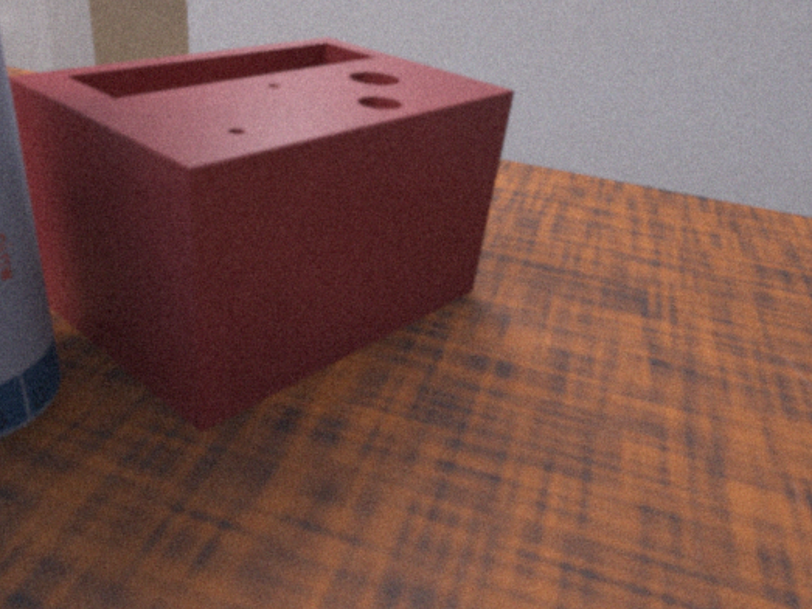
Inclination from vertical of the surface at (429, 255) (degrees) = 0
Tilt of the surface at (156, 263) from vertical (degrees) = 0
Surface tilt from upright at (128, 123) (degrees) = 90
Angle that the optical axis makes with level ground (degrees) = 30
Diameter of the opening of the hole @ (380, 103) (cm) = 1.4
